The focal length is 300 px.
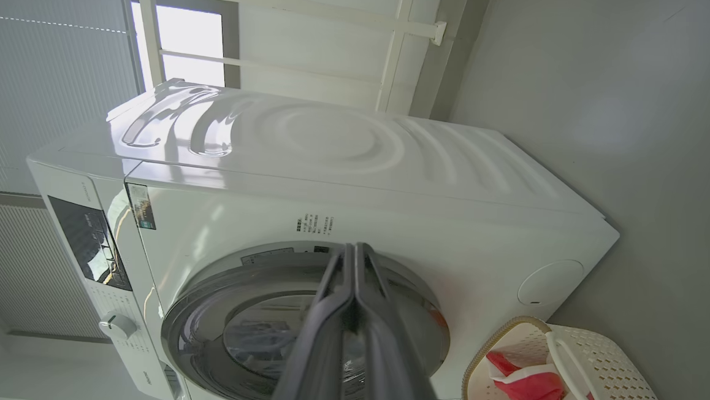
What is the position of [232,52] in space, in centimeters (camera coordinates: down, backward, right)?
(-57.9, -121.6, -48.7)

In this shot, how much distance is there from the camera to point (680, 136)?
0.440 m

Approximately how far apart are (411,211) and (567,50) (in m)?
0.580

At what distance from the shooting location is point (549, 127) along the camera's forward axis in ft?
2.334

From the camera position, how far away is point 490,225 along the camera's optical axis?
16.99 inches

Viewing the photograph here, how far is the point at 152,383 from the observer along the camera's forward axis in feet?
1.965

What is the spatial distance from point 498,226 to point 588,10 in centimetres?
54.4

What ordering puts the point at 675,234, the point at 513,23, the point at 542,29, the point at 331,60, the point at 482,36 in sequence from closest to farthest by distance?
the point at 675,234 < the point at 542,29 < the point at 513,23 < the point at 482,36 < the point at 331,60

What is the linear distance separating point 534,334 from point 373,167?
0.392 m

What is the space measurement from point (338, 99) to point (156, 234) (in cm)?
108.1

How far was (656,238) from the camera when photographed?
0.447 meters

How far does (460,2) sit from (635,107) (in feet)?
2.525

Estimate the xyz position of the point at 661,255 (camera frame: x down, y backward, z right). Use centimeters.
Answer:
(8.1, -43.6, 45.3)

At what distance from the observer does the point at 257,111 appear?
66.5cm

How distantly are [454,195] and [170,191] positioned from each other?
41.1cm

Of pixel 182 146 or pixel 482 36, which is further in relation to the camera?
pixel 482 36

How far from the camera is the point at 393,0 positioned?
1.199 metres

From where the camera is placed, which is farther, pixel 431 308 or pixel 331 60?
pixel 331 60

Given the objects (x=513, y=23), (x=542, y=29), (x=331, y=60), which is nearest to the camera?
(x=542, y=29)

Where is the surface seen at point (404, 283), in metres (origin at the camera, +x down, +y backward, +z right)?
(0.118, -0.417, 0.069)

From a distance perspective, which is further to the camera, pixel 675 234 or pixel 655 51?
pixel 655 51

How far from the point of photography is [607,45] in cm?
58.6

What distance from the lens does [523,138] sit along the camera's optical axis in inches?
31.27
